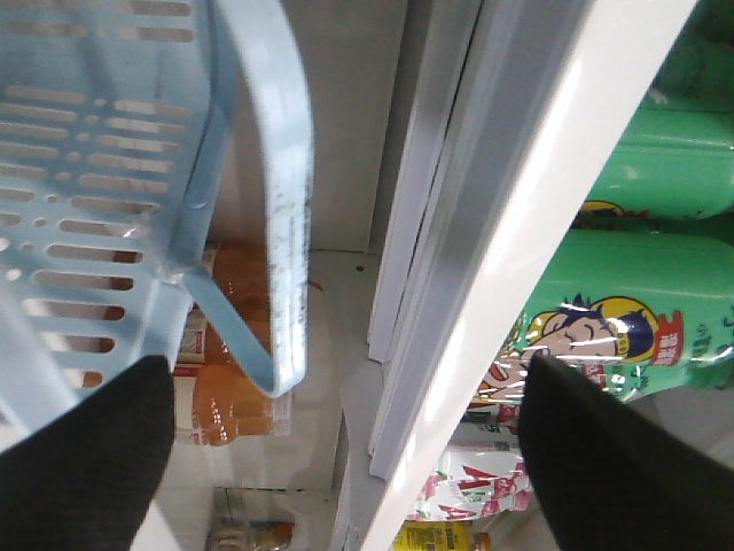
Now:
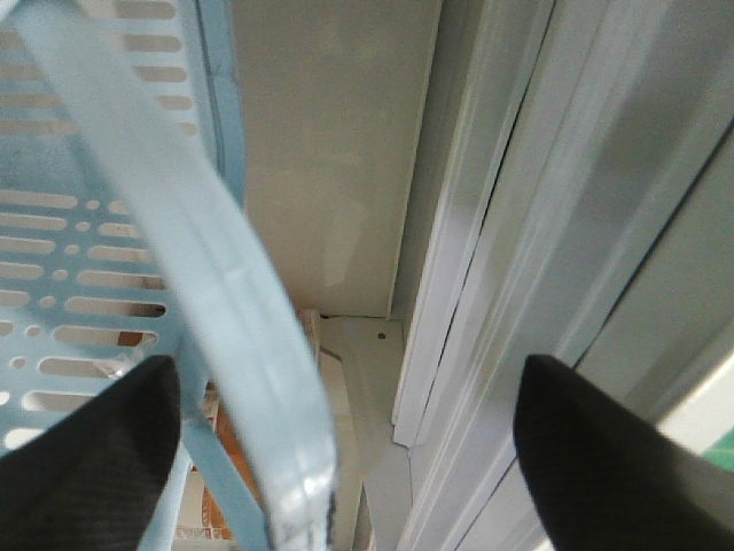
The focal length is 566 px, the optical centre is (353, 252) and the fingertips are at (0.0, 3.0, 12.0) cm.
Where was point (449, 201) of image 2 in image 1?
[419, 109]
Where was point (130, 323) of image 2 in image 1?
[135, 196]
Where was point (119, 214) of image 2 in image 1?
[124, 110]
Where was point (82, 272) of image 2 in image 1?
[92, 155]
